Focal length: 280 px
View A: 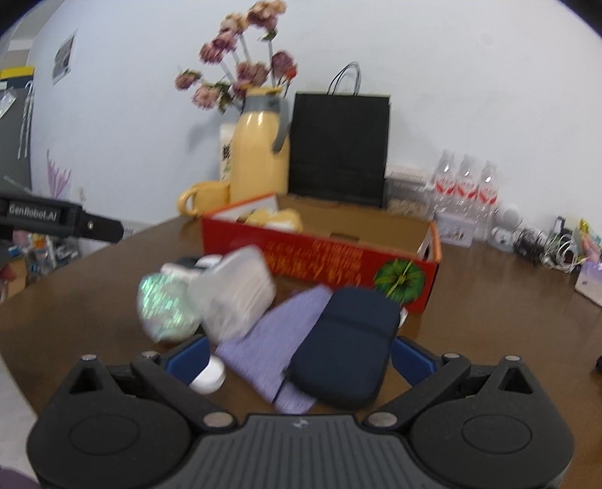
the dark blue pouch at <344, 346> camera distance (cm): 21.3
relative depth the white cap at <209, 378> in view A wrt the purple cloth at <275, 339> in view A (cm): -3.9
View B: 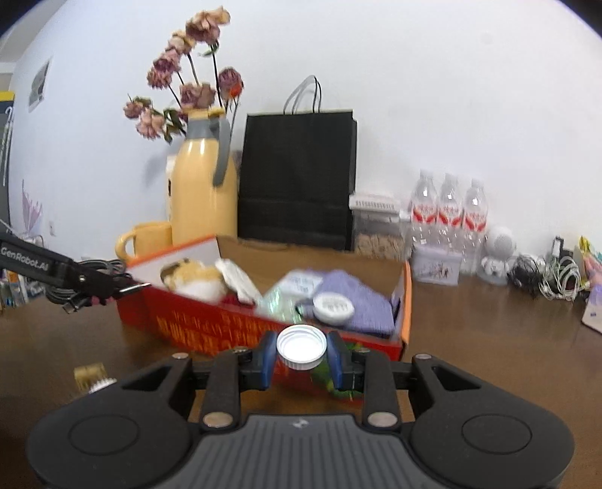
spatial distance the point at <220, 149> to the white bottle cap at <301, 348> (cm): 41.9
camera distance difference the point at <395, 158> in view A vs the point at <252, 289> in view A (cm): 44.8
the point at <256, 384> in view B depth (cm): 9.1
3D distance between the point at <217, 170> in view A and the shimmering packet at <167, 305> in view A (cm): 79.5
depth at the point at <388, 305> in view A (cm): 26.5
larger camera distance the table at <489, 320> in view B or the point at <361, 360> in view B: table at <489, 320> in view B
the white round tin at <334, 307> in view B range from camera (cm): 26.8
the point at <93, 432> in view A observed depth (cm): 4.1
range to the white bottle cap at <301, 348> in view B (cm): 13.5
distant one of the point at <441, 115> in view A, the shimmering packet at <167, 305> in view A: point at <441, 115> in view A
